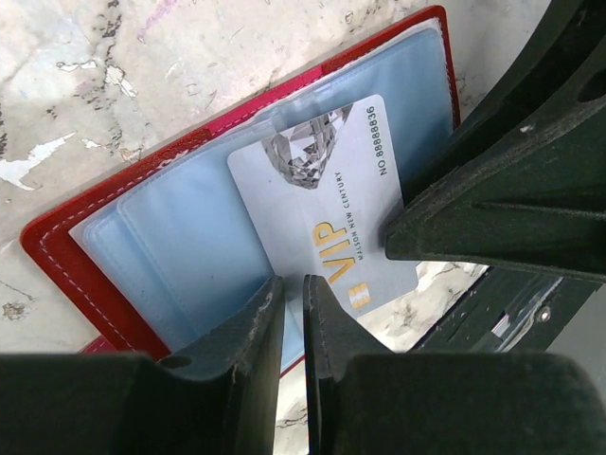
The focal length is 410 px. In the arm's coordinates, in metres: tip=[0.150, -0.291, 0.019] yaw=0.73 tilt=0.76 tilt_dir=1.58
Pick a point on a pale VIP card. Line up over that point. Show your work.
Pale VIP card: pixel (315, 175)
Where the gripper would land: (290, 280)
Error right in the image ≈ 0.006 m
Error up in the image ≈ 0.040 m
Image right, in the arm's axes = (cos(yaw), sin(yaw)) = (cos(0.73), sin(0.73)) = (0.745, 0.667)
Image up, in the arm's axes = (-sin(yaw), cos(yaw)) = (-0.667, 0.745)
Move = error right × image right + error up × image up = 0.006 × (0.745, 0.667) + 0.040 × (-0.667, 0.745) = (-0.022, 0.034) m
New position = tip + move = (0.150, -0.291) + (-0.022, 0.034) = (0.128, -0.257) m
Distance to move = √((-0.022)² + 0.034²) = 0.040 m
Lined up already (within 0.02 m)? 0.040 ≥ 0.02, so no
